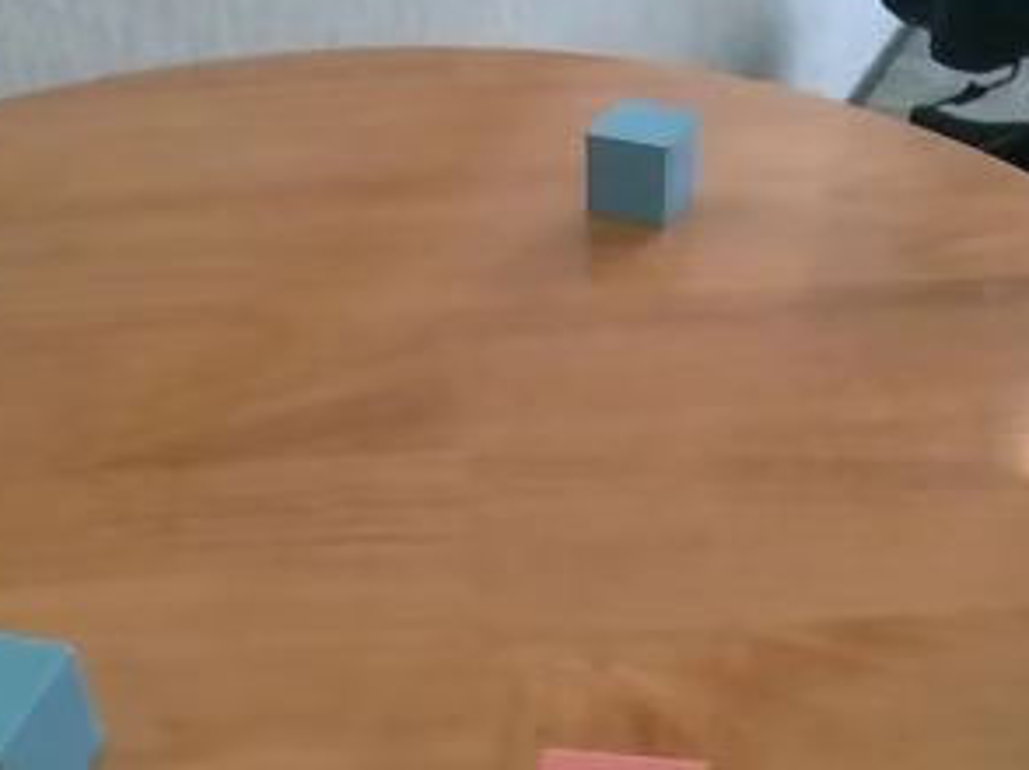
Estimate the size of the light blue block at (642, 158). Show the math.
Physical span ~ 4.1 cm
Edges: (642, 103), (642, 222)
Span in pixels = 222 - 103 = 119 px
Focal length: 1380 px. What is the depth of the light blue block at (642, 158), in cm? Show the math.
Distance = focal length * physical span / span in pixels = 1380 * 4.1 / 119 = 47.5 cm
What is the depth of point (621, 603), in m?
0.328
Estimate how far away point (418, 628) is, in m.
0.324
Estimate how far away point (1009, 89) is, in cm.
213.3
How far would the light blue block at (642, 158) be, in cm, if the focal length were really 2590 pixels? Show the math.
Distance = focal length * physical span / span in pixels = 2590 * 4.1 / 119 = 89.2 cm
